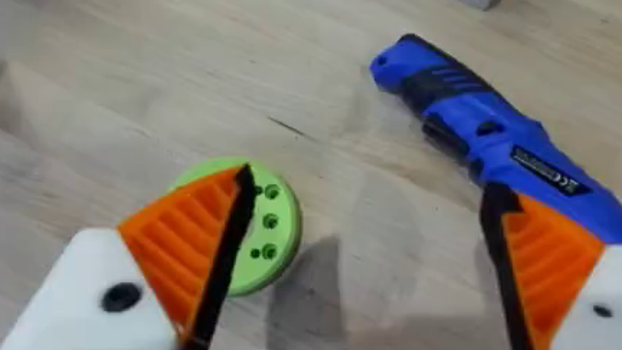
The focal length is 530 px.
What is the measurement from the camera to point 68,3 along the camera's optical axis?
42.1 centimetres

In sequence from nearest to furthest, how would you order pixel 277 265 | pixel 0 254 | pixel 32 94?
pixel 277 265 < pixel 0 254 < pixel 32 94

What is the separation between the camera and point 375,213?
34.9 centimetres

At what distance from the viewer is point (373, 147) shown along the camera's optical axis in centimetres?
36.2

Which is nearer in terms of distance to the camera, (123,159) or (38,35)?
(123,159)

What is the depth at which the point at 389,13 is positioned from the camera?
15.40 inches

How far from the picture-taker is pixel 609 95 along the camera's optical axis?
1.164 feet

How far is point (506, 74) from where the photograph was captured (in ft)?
1.206

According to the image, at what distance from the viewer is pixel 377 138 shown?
364 mm

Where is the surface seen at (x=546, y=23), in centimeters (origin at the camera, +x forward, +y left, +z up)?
(37.6, -17.5, 11.3)

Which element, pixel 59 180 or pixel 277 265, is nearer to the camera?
pixel 277 265

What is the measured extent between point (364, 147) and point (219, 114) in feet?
0.349

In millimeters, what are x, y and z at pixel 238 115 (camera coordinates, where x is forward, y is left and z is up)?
(380, 51, 42)

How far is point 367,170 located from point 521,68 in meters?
0.136

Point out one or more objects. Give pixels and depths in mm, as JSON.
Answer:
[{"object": "bright blue cylindrical screwdriver", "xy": [496, 144], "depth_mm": 312}]

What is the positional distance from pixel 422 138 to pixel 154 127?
189 millimetres

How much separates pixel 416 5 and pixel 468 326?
234 millimetres

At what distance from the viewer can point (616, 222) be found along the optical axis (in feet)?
0.905
